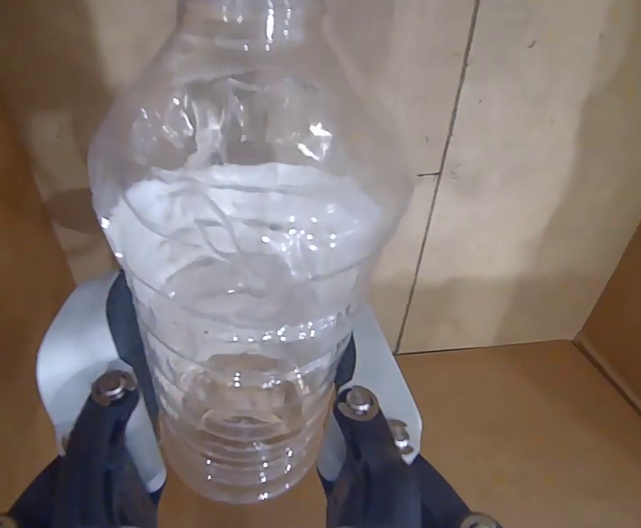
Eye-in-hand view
Nearer to camera: the point at (625, 232), or the point at (331, 4)?
point at (331, 4)
Nearer to camera: the point at (231, 527), or the point at (353, 413)?
point at (353, 413)
Nearer to camera: the point at (278, 368), or the point at (248, 511)?
point at (278, 368)
